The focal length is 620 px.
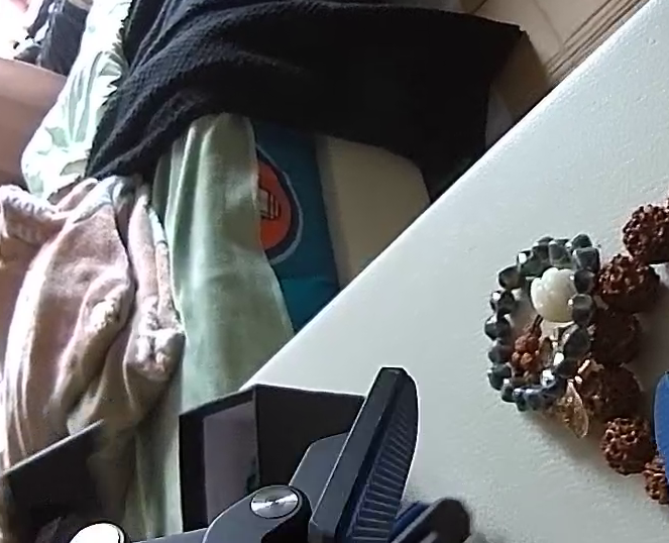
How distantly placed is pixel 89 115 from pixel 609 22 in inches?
36.33

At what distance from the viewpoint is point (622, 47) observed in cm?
19.8

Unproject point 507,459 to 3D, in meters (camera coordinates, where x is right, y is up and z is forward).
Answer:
(0.060, -0.070, 0.216)

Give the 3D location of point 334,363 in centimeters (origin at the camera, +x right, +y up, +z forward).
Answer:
(-0.1, -4.8, 32.4)

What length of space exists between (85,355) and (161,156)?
24.5 centimetres

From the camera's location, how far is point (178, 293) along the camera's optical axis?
1.878 ft

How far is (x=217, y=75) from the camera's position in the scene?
675mm

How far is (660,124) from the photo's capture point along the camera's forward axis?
18.0cm

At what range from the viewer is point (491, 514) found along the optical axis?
0.217m

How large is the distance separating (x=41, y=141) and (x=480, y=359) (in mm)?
1311

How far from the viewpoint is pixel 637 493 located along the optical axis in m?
0.168

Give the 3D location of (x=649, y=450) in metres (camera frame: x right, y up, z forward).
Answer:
(0.085, -0.053, 0.154)

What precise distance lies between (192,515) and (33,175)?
1.113 metres

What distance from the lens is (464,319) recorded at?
0.247 metres

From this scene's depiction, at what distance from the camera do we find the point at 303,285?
624mm

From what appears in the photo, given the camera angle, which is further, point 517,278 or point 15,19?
point 15,19

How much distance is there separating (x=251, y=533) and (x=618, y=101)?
18.7cm

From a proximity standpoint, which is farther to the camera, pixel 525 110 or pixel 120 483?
pixel 525 110

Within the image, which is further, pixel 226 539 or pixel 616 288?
pixel 616 288

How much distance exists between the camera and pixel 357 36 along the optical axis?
76.0 cm

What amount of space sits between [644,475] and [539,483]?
54 mm

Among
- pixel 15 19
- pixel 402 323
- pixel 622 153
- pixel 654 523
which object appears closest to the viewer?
pixel 654 523

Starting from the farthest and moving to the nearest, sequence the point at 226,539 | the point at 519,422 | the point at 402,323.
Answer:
the point at 402,323
the point at 519,422
the point at 226,539
